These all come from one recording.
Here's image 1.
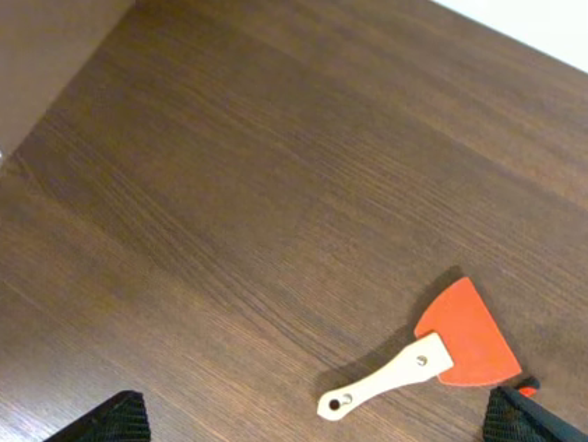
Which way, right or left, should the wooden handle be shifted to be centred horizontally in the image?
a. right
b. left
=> b. left
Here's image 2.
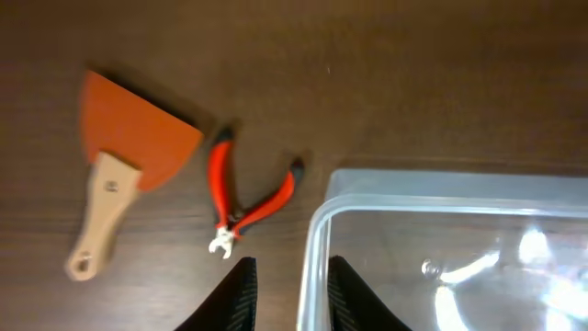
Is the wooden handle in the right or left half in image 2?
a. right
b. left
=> b. left
